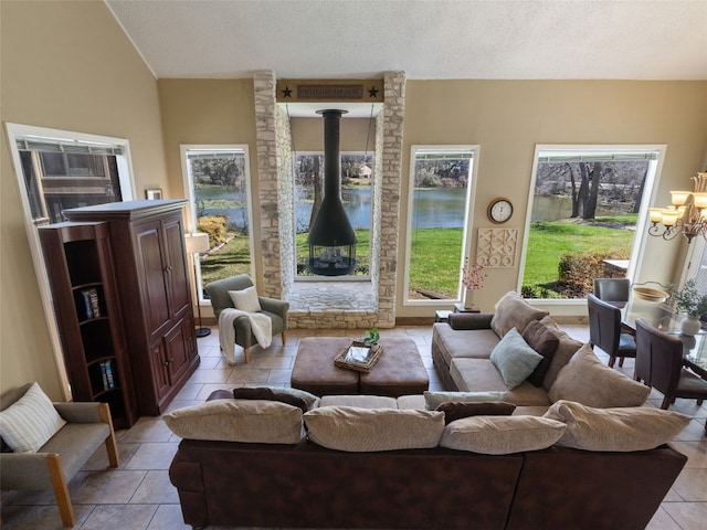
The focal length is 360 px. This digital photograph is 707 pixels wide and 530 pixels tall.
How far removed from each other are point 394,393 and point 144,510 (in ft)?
6.95

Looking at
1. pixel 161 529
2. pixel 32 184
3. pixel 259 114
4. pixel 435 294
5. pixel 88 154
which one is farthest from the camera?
pixel 435 294

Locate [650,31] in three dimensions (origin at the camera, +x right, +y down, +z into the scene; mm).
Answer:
(3459, -2725, 4156)

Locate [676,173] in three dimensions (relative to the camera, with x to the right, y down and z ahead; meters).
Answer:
(4.77, -1.35, 5.27)

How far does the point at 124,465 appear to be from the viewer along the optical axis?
2941 mm

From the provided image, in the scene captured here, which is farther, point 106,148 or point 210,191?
point 210,191

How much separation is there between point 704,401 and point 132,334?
231 inches

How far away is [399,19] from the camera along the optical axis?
3980 mm

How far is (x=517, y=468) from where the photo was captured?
210 centimetres

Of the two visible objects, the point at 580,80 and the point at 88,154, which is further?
the point at 580,80

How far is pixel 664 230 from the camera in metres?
5.43

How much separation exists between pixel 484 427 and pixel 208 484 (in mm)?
1734

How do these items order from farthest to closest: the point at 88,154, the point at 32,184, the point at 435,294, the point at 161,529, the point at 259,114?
the point at 435,294, the point at 259,114, the point at 88,154, the point at 32,184, the point at 161,529

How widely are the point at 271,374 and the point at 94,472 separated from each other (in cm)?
182

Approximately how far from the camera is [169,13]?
3936 mm

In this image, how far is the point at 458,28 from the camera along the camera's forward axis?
161 inches

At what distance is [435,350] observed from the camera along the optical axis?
14.5ft

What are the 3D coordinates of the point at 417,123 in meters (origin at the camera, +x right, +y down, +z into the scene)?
(0.90, -2.01, 5.05)

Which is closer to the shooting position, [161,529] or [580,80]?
[161,529]

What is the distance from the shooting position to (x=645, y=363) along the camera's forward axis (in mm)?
3393

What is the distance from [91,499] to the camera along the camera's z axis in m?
2.63

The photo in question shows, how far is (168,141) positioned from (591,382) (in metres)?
5.67

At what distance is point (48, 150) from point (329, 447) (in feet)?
11.3
